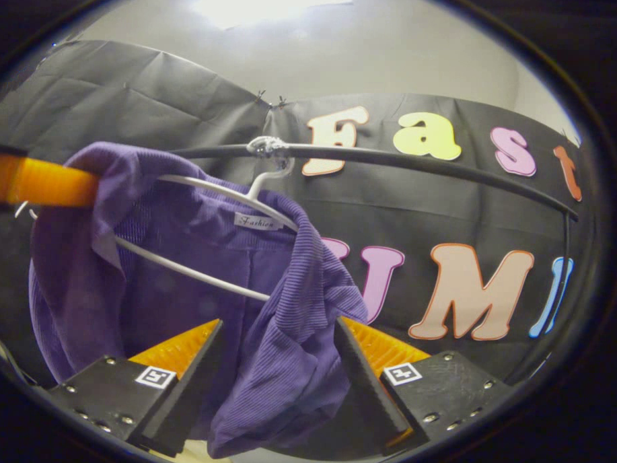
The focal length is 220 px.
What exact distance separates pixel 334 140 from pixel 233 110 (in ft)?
1.639

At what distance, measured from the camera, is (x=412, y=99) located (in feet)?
2.188

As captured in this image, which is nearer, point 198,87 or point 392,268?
point 392,268

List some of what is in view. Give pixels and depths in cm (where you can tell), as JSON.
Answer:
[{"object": "hanger", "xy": [230, 192]}, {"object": "rail", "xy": [418, 165], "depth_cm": 19.2}, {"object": "garment", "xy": [183, 254]}]

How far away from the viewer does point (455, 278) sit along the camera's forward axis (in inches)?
17.36

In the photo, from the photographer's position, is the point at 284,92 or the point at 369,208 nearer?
the point at 369,208

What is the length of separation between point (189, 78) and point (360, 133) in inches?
31.58

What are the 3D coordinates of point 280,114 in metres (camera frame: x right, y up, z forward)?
(-0.123, 0.706, 0.975)

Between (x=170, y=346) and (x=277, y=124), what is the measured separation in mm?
1100

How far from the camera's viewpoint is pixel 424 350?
44.0cm

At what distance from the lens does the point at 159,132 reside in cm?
51.9

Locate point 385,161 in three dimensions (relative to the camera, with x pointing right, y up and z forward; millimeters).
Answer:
(81, 81, 201)

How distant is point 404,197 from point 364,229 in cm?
15.8

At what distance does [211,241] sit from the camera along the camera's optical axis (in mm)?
189

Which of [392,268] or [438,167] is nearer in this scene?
[438,167]

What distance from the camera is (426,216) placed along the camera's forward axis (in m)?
0.521

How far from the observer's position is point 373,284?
551 millimetres

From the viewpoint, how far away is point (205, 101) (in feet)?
2.223
